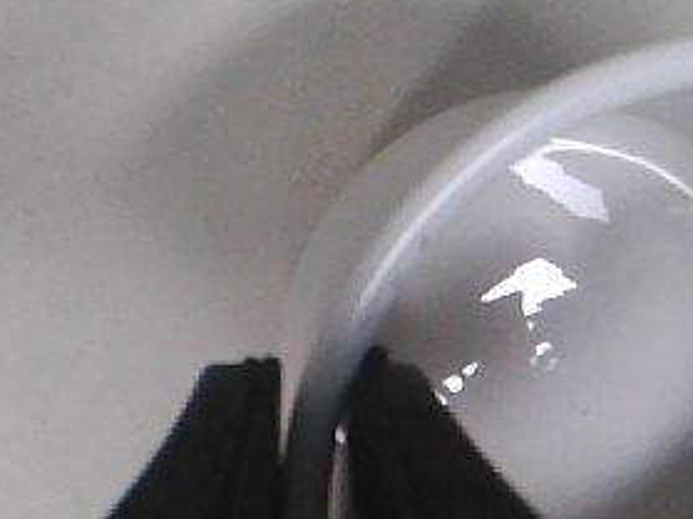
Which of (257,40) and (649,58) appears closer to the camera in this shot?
(649,58)

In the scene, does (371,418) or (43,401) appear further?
(43,401)

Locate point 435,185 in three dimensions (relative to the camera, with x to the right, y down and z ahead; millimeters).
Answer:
(8, -7, 113)

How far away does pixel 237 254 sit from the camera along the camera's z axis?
20.0 centimetres

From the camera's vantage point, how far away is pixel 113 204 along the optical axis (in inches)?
7.76

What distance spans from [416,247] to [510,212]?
0.248 ft

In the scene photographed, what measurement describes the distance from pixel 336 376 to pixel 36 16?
0.11m

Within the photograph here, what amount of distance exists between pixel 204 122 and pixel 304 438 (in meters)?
0.10

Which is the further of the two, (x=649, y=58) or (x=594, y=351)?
(x=594, y=351)

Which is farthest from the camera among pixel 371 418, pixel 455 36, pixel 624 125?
pixel 455 36

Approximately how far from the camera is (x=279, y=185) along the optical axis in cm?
19.9

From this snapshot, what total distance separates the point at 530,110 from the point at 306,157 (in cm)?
9.1

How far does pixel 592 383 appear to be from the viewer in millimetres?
194

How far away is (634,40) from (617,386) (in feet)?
0.19

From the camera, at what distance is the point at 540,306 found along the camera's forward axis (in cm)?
19.1

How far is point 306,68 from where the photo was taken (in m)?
0.20

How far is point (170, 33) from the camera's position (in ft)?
0.64

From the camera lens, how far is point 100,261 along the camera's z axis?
7.77 inches

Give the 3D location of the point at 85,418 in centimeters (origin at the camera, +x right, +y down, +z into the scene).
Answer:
(-4.2, 2.6, 19.9)

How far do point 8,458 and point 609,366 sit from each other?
97 mm

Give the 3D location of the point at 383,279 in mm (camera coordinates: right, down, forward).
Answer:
(3, 2, 113)

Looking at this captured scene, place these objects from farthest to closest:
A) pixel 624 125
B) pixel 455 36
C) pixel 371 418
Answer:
pixel 455 36 → pixel 624 125 → pixel 371 418

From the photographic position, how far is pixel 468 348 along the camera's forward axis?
19.3 centimetres
